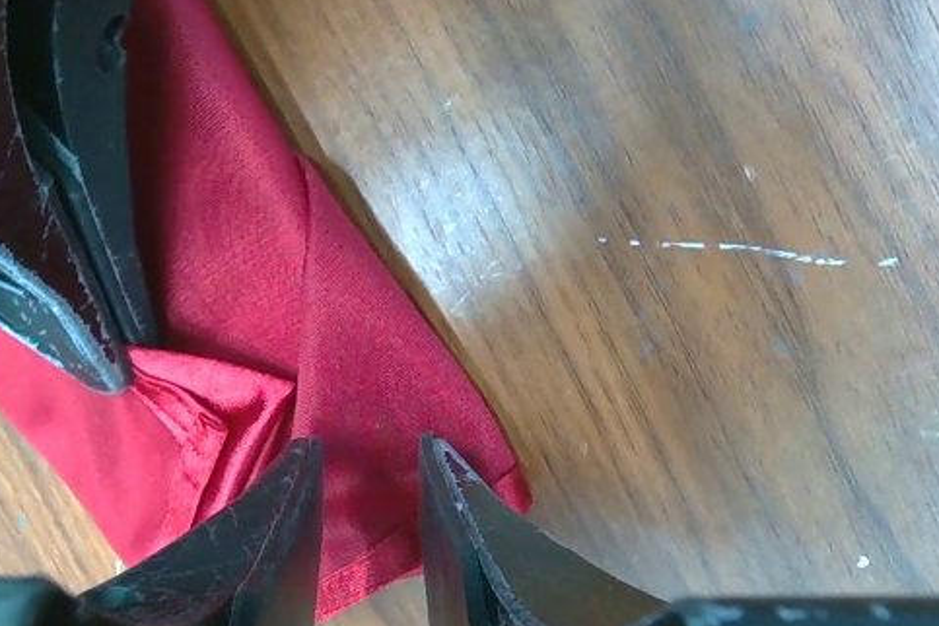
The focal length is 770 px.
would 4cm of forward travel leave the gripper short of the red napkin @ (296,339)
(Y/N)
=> N.
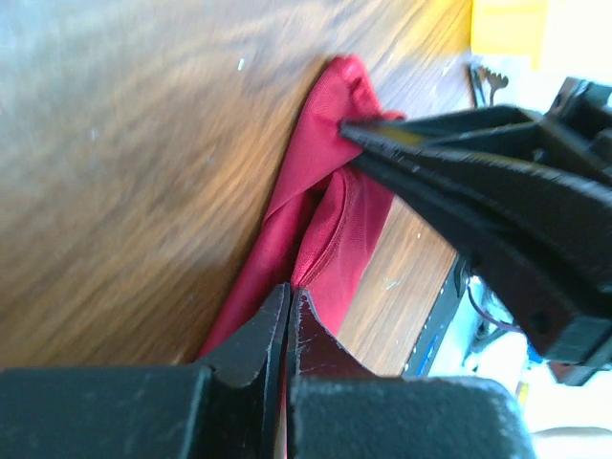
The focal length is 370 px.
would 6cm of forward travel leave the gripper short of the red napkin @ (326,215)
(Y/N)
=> N.
